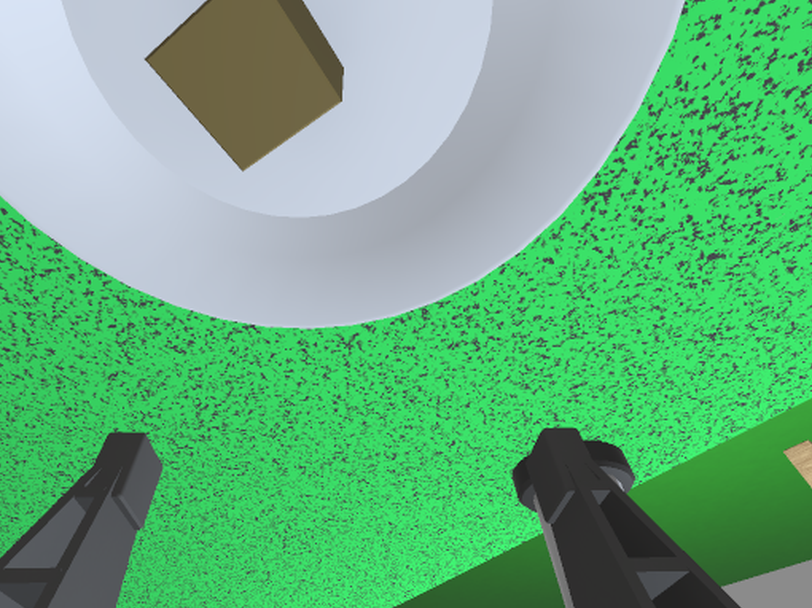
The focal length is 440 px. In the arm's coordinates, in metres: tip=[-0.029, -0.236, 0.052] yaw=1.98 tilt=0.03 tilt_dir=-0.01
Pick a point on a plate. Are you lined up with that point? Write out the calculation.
Plate: pixel (351, 201)
Where the gripper would land: (348, 216)
Offset right in the image ≈ 0.001 m
Offset up in the image ≈ 0.007 m
Image right, in the arm's axes = (cos(yaw), sin(yaw)) = (cos(1.98), sin(1.98)) = (-0.398, 0.917)
Image up, in the arm's axes = (-sin(yaw), cos(yaw)) = (-0.917, -0.398)
Move = offset right × image right + offset up × image up = 0.001 × (-0.398, 0.917) + 0.007 × (-0.917, -0.398) = (-0.007, -0.002) m
Target = tip + move = (-0.029, -0.236) + (-0.007, -0.002) = (-0.036, -0.238) m
Distance to move = √((-0.007)² + (-0.002)²) = 0.007 m
Lined up (within 0.02 m)? 0.007 < 0.02, so yes
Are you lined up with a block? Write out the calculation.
Block: pixel (252, 62)
Where the gripper would land: (348, 216)
Offset right in the image ≈ -0.027 m
Offset up in the image ≈ 0.072 m
Image right, in the arm's axes = (cos(yaw), sin(yaw)) = (cos(1.98), sin(1.98)) = (-0.398, 0.917)
Image up, in the arm's axes = (-sin(yaw), cos(yaw)) = (-0.917, -0.398)
Move = offset right × image right + offset up × image up = -0.027 × (-0.398, 0.917) + 0.072 × (-0.917, -0.398) = (-0.055, -0.053) m
Target = tip + move = (-0.029, -0.236) + (-0.055, -0.053) = (-0.084, -0.289) m
Distance to move = √((-0.055)² + (-0.053)²) = 0.076 m
Lined up (within 0.02 m)? 0.076 ≥ 0.02, so no
